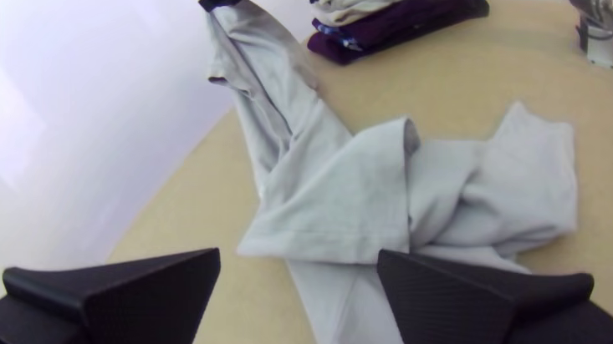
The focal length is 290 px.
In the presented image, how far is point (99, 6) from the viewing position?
1.350 feet

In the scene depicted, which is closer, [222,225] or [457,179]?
[457,179]

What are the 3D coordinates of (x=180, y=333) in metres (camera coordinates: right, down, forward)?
(-0.038, 0.049, 0.072)

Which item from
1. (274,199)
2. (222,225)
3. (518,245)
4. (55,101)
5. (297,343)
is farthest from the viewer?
(55,101)

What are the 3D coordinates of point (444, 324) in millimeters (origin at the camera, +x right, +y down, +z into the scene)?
(38, 41, 64)

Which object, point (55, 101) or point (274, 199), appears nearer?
point (274, 199)

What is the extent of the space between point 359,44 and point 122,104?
48.4 centimetres

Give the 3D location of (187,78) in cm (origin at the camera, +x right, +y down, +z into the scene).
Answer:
(-27.5, -22.2, 60.9)

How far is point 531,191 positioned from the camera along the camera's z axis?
0.163 meters

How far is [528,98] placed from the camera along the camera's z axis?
0.893 ft

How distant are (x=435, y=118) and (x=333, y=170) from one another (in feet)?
0.630

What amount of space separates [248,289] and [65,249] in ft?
1.582

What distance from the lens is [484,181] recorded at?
175 mm

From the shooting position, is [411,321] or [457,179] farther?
[457,179]

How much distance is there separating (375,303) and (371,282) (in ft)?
0.062

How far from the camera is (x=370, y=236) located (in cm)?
18.9

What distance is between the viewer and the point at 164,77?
1.858 feet

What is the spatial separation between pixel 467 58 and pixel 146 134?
634 mm

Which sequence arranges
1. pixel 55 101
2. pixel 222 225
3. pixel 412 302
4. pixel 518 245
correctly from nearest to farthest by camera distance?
pixel 412 302
pixel 518 245
pixel 222 225
pixel 55 101

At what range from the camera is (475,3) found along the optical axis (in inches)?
17.01

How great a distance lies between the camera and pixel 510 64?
1.072ft

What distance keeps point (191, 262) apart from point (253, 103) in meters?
0.296

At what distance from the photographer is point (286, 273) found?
0.261 m
